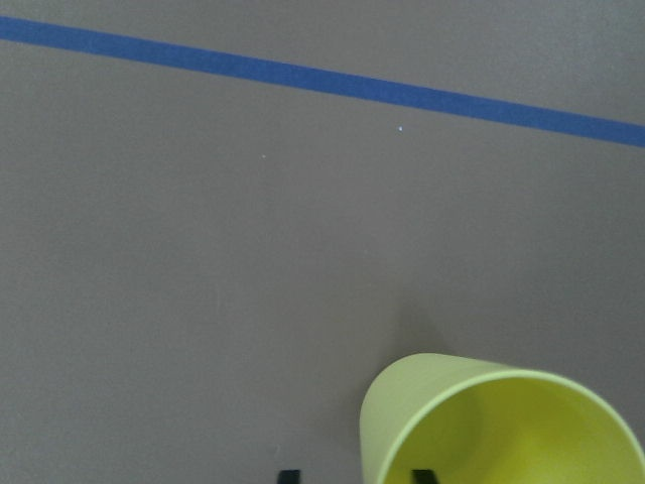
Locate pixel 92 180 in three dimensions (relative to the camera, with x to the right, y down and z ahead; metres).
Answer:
(-0.096, -0.027, 0.196)

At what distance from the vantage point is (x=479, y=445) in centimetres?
19.6

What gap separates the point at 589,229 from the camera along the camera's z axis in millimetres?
212

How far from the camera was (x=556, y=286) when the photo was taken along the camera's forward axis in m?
0.210

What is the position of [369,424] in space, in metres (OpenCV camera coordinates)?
(0.017, 0.064, 0.168)

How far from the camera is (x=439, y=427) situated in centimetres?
20.0

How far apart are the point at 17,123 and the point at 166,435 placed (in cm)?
14.4

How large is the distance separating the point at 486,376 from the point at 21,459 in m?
0.184

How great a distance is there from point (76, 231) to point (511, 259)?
18.7 cm

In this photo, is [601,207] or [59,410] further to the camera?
[601,207]

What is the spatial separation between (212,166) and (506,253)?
134mm

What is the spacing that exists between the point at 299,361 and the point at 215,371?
0.117ft

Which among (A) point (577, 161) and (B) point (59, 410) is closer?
(B) point (59, 410)

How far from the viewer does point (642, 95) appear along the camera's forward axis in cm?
21.7

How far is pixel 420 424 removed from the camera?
0.655 feet

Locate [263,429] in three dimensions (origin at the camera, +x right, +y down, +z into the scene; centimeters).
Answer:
(-2.5, 7.7, 19.7)

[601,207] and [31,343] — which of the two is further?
[601,207]

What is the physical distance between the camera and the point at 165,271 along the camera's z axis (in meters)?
0.197

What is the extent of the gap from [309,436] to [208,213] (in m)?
0.104

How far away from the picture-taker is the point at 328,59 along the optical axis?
20.6 cm

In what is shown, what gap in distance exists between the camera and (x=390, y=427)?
14.5 cm
